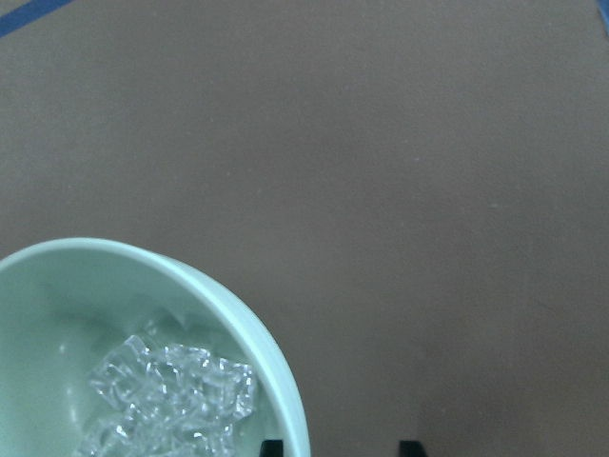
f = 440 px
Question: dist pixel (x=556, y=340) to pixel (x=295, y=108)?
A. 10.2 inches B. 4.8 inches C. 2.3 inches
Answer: B

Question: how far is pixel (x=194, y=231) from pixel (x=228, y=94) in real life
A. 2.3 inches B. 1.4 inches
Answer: A

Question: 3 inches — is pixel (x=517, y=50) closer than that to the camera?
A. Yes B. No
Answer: B

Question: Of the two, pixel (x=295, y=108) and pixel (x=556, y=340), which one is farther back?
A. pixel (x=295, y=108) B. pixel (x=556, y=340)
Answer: A

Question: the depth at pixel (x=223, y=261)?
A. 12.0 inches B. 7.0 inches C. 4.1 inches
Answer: B

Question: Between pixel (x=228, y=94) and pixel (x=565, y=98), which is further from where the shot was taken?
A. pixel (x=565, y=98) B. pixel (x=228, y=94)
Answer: B

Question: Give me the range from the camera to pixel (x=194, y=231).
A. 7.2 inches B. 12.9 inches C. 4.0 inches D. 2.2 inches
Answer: A

